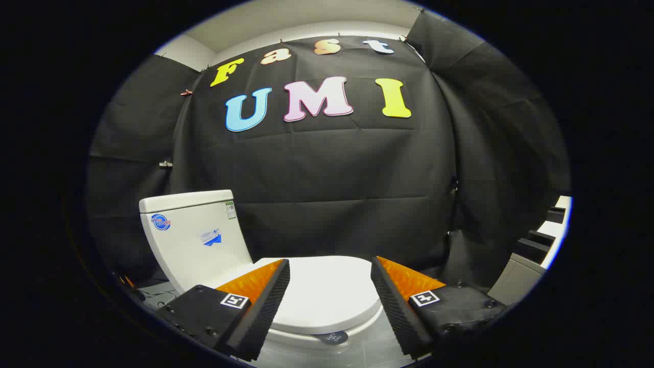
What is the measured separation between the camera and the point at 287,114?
767mm

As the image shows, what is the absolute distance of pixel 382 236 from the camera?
784 millimetres

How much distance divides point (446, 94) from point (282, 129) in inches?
40.28

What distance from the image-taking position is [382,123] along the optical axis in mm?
744

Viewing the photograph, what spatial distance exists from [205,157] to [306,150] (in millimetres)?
692

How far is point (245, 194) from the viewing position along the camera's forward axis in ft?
2.670

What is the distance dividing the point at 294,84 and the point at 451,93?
37.65 inches

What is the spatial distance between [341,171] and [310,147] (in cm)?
19.9

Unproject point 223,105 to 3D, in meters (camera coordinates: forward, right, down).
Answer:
(0.778, -0.725, -0.624)

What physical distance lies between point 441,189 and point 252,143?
1056 mm

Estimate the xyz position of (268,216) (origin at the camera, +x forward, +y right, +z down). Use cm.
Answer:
(81.4, -33.4, 18.4)

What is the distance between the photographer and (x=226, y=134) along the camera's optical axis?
79.0 centimetres

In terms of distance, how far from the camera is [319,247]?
0.807 m

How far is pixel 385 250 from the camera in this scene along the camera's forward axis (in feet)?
2.585

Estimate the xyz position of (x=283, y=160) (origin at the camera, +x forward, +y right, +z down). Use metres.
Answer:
(0.788, -0.238, -0.150)

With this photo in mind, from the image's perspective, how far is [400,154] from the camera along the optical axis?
750 millimetres

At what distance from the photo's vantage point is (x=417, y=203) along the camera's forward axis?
76.1 cm

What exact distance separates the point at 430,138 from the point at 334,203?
2.129 feet
